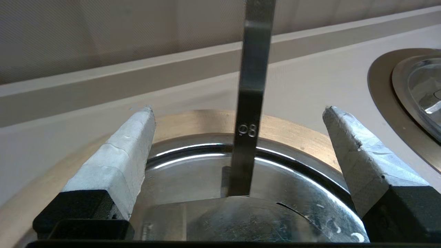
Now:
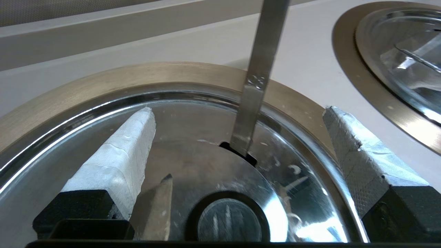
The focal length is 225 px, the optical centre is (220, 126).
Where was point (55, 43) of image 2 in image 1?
[101, 90]
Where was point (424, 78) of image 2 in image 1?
out of view
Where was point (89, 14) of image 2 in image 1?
[134, 63]
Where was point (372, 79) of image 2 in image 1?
[419, 130]
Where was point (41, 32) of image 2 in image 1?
[90, 81]
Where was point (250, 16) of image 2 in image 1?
[285, 61]
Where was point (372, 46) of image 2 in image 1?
[412, 95]
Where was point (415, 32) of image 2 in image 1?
out of view
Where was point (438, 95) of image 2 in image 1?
out of view
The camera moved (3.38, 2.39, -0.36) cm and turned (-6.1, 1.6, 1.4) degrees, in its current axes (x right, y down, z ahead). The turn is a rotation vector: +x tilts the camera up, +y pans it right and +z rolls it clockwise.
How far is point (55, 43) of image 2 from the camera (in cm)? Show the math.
In image 1: (101, 90)
Lens distortion: small
Without the rotation = (101, 90) rotated by (6.1, -1.6, -1.4) degrees = (89, 67)
Parallax in x = 89 - 55 = 34 px
Pixels from centre = 89 - 220 = -131 px
Depth = (focal length * move right - pixels from centre * move ahead) / parallax = (225 * 3.38 - (-131) * (-0.36)) / 34 = (760.5 - 47.16) / 34 = 713.34 / 34 = 21.0 cm
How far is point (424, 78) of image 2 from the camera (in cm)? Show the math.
In image 1: out of view, so can't triangulate
Depth ≈ 22.3 cm
